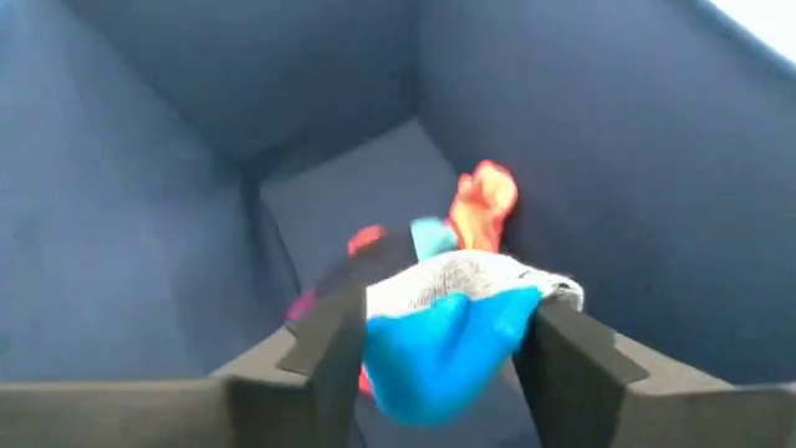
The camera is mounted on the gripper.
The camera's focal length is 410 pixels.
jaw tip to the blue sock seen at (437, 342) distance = 2 centimeters.
